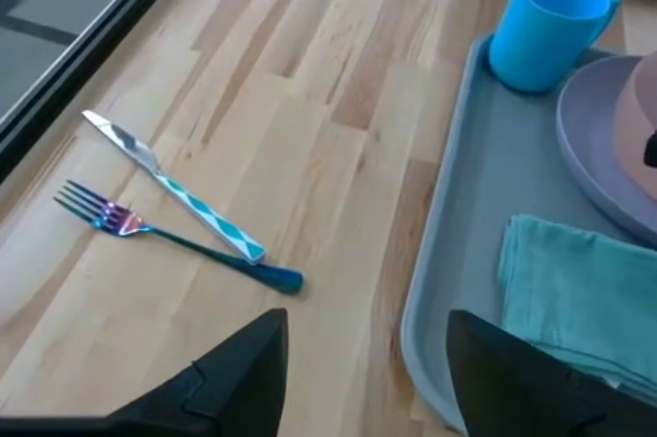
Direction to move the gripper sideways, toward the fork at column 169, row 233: left.
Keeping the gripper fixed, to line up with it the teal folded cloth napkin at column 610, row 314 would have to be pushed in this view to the left.
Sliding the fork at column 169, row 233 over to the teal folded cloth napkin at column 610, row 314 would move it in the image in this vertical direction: down.
